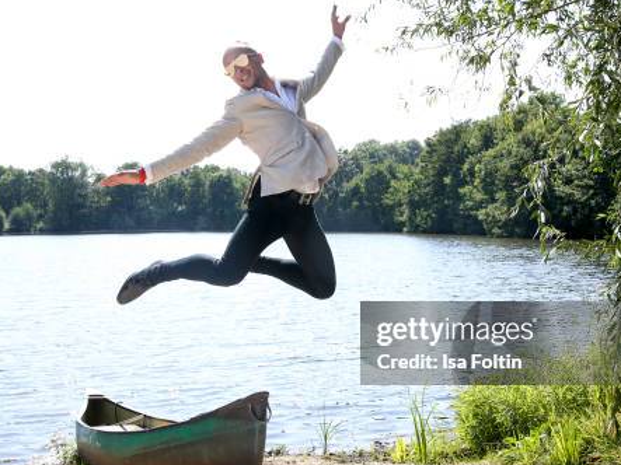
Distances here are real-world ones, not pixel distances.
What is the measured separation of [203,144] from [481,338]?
1320 centimetres

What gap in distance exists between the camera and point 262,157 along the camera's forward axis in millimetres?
5123

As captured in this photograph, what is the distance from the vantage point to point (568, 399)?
348 inches

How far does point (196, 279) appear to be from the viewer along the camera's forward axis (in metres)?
5.25

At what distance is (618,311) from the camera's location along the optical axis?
6583 millimetres

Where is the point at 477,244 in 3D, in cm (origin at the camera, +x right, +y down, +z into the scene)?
(1208, 87, 6310)

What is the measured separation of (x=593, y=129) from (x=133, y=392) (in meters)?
10.9

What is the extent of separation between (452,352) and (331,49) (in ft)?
40.5

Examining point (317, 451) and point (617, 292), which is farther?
point (317, 451)

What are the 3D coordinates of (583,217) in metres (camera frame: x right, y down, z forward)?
(14.15, -0.76, 45.30)

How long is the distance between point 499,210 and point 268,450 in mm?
57693

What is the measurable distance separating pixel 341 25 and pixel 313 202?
125cm

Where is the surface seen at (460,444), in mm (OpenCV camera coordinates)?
(1564, 2217, 9039)

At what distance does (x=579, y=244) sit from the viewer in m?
7.69

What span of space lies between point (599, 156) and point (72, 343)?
17.7 metres

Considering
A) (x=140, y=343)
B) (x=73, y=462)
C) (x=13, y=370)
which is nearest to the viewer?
(x=73, y=462)

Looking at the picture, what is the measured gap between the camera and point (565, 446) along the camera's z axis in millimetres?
7385

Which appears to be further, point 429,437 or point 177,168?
point 429,437

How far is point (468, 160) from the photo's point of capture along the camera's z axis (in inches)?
3135

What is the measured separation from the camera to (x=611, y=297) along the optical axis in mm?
7096

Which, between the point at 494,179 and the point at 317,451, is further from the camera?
the point at 494,179

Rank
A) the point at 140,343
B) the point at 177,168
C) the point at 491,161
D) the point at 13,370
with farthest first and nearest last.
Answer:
the point at 491,161
the point at 140,343
the point at 13,370
the point at 177,168

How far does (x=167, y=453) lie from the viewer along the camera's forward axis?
7.15 meters
